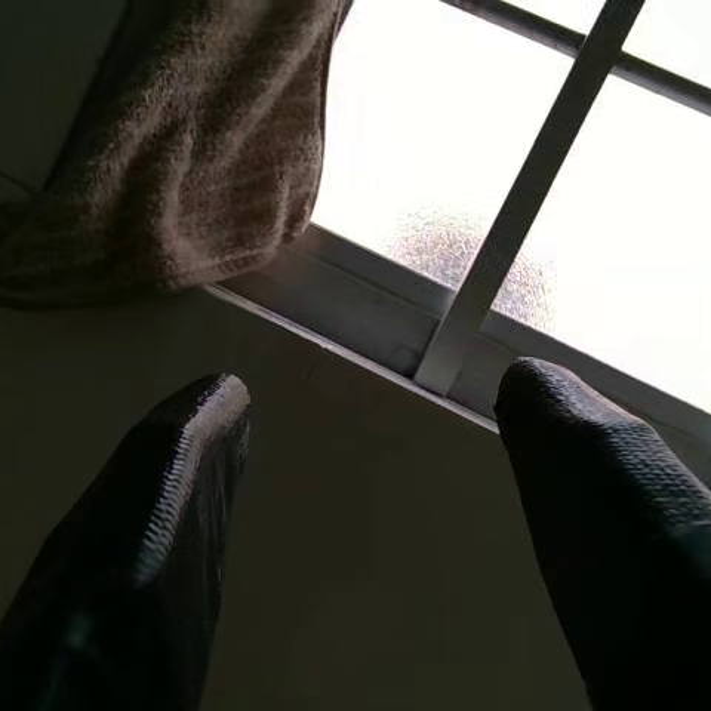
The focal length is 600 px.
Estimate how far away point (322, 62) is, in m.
0.326
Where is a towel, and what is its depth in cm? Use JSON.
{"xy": [193, 177], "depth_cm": 28.3}
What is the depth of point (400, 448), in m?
0.270
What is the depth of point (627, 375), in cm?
34.4
